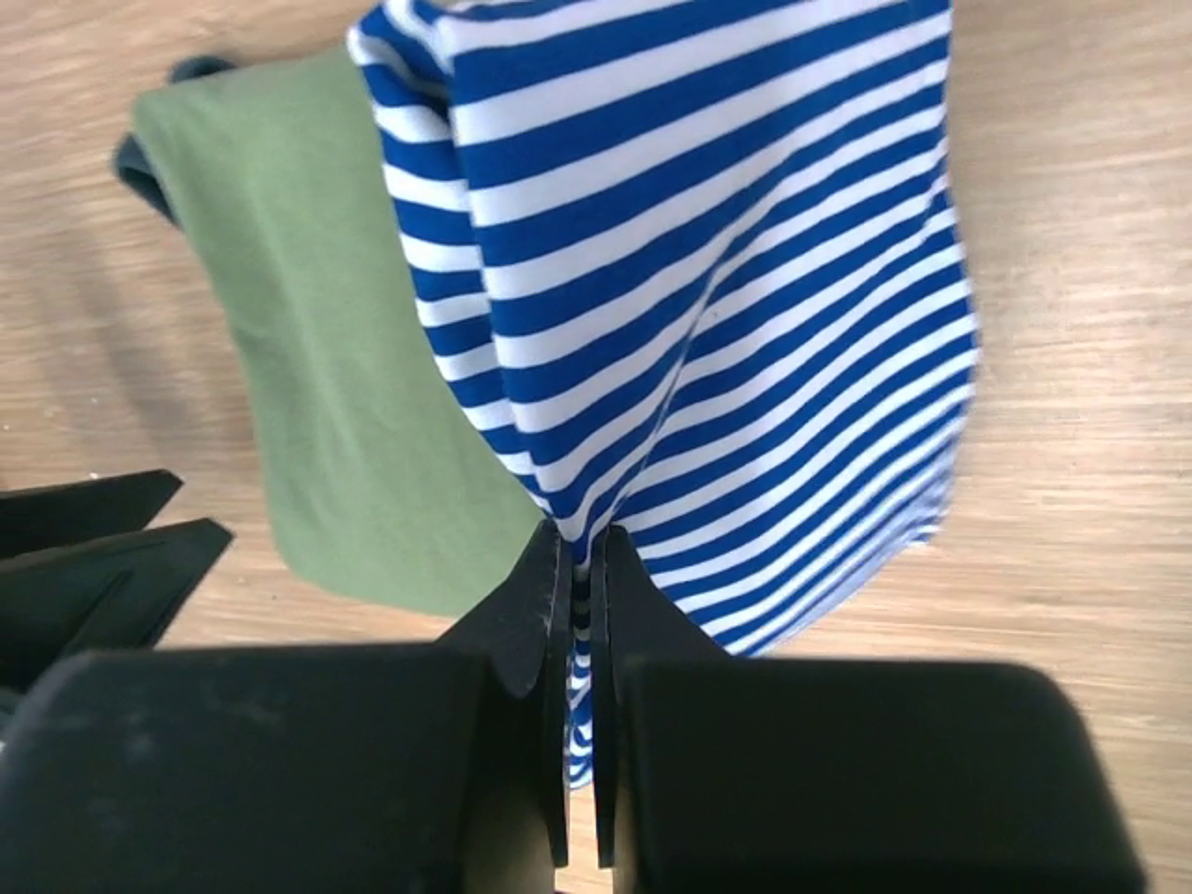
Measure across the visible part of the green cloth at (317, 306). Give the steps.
Real span ≈ 21.1 cm
Endpoints: (222, 75), (443, 613)
Apparent span = √((443 − 222)² + (613 − 75)²) = 582 px
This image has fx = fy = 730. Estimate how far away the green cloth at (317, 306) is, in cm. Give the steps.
Distance = focal length × real span / apparent span = 730 × 21.1 / 582 = 26.5 cm
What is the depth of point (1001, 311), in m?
0.222
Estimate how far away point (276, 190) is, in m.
0.253
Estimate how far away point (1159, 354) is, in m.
0.213
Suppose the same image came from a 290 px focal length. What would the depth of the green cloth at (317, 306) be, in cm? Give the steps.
Distance = focal length × real span / apparent span = 290 × 21.1 / 582 = 10.5 cm
